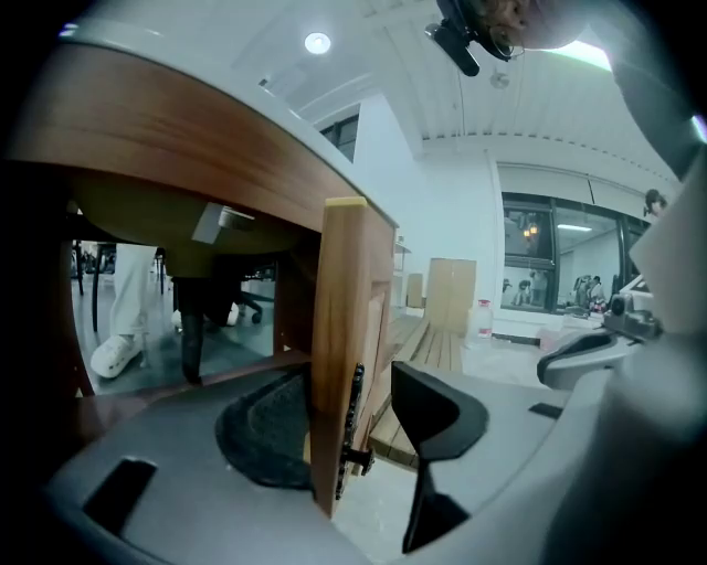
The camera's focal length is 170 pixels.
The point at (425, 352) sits 121 centimeters from the camera.
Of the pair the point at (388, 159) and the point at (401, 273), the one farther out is the point at (388, 159).
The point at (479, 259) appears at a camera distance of 190 centimeters.
